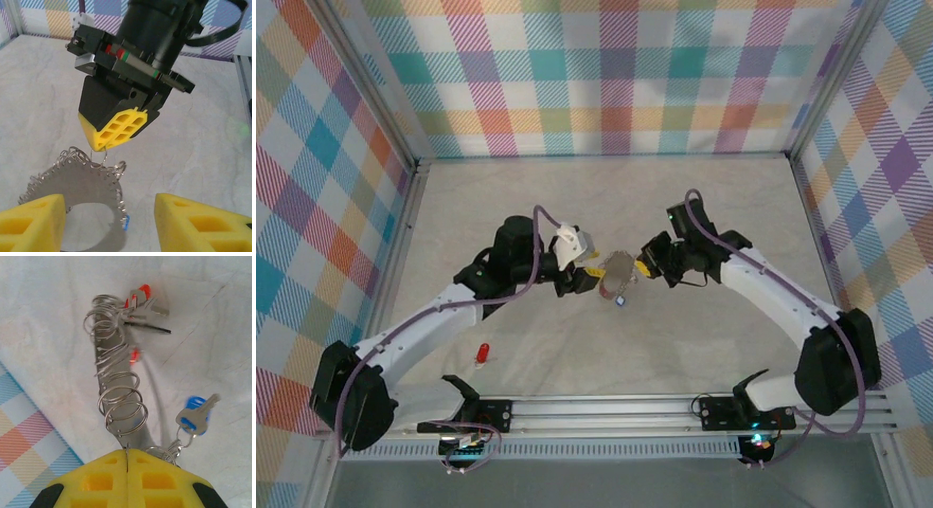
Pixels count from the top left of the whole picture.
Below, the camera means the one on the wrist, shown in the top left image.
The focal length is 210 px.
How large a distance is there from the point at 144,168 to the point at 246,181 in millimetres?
170

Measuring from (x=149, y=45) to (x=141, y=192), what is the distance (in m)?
0.245

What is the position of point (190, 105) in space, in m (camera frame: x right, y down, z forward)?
(0.145, -0.047, 0.482)

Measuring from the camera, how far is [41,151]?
37.4 cm

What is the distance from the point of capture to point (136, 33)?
0.155 metres

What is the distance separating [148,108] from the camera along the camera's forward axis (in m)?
0.176

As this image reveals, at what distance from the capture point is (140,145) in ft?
1.306

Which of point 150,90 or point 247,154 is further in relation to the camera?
point 247,154

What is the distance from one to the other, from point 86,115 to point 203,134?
1.012ft

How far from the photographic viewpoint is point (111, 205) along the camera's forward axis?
20.4 centimetres

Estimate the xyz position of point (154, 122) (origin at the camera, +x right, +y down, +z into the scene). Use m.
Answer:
(0.059, -0.007, 0.439)

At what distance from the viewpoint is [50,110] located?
44.9cm

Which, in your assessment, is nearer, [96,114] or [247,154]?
[96,114]

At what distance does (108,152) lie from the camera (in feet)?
1.250

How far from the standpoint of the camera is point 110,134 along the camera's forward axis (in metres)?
0.185

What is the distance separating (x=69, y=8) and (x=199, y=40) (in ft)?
2.063

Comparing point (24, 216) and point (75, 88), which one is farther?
point (75, 88)
